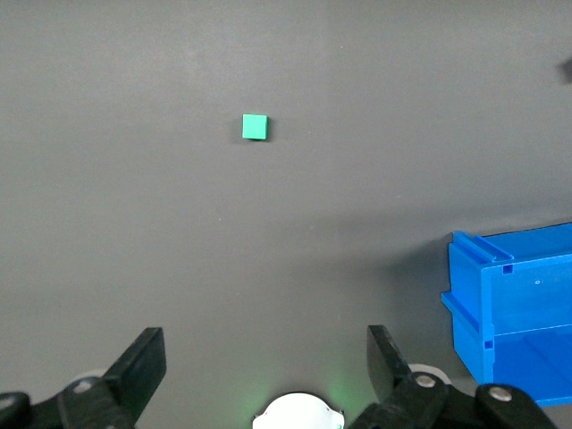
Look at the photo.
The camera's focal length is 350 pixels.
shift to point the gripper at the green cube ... left by 4 cm; up by 18 cm
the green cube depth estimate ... 54 cm
